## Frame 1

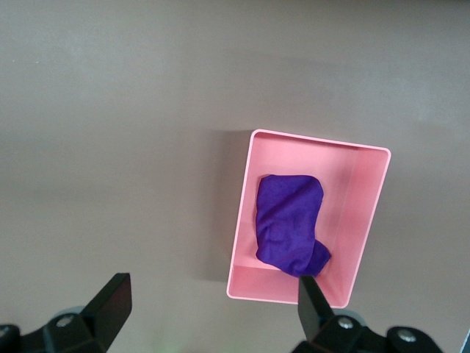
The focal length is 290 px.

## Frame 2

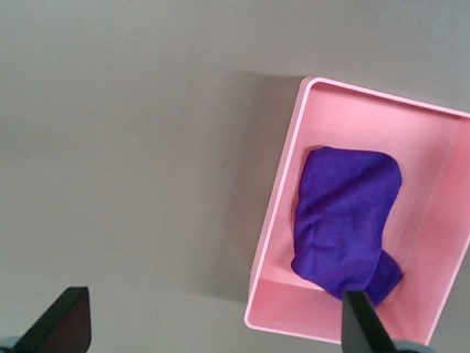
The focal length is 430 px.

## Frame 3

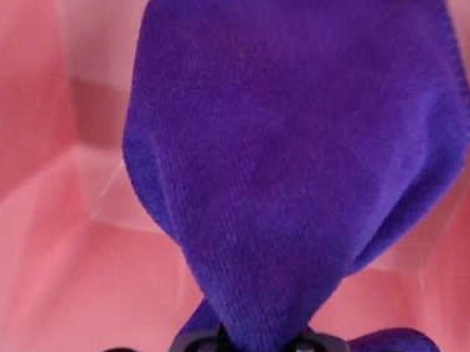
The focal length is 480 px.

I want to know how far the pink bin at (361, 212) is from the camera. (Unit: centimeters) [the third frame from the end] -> 53.9
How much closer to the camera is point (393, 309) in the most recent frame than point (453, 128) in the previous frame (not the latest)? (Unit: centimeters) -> 26.5
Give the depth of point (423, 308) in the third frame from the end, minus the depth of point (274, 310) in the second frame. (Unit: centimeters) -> 9.5
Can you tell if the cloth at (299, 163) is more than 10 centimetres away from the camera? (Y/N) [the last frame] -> Y
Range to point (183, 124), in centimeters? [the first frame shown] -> 55.2
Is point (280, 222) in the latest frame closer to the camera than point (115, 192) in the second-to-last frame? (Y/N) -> Y
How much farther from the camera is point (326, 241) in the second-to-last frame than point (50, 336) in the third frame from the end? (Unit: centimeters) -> 49.2
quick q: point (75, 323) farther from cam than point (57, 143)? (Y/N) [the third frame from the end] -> N
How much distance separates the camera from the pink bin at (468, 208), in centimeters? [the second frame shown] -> 51.3
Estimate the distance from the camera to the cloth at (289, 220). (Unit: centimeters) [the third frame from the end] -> 58.5
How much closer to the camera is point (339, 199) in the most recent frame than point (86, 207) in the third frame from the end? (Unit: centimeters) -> 44.0
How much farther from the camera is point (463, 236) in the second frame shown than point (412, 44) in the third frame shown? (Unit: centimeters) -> 33.9
